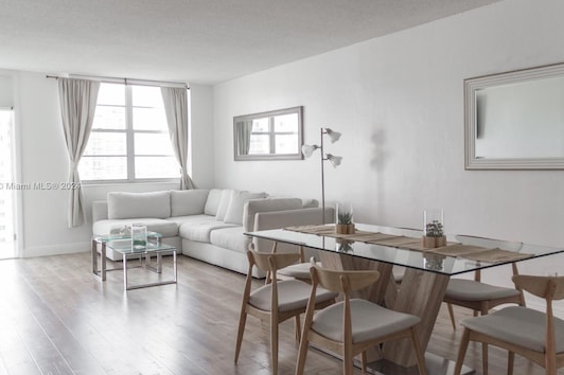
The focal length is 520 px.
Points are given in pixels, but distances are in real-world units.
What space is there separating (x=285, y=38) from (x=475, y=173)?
7.35ft

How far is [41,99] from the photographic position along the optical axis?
698 centimetres

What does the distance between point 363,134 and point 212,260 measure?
2.31 metres

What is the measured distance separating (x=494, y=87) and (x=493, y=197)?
0.88 m

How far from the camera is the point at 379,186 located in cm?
521

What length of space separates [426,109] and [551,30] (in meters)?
1.23

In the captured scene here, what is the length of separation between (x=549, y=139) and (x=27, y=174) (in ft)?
20.4

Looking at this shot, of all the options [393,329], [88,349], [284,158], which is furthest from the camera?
[284,158]

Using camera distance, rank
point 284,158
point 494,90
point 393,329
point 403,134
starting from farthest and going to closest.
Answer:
point 284,158 → point 403,134 → point 494,90 → point 393,329

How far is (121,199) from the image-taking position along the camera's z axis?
7076mm

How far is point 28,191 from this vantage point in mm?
6952

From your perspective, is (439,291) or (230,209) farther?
(230,209)

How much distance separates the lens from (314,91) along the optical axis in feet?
19.8

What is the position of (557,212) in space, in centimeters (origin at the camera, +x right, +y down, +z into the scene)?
(200, 18, 376)

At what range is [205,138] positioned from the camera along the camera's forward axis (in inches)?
323

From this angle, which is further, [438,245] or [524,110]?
[524,110]

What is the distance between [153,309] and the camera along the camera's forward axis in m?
4.33

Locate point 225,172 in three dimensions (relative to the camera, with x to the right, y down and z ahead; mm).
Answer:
(-877, -238, 8019)

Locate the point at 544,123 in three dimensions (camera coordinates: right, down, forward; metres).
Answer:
(1.93, -0.47, 3.80)

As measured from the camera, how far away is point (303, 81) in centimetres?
620

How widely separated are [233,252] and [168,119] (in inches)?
122

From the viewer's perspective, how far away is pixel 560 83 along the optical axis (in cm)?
369
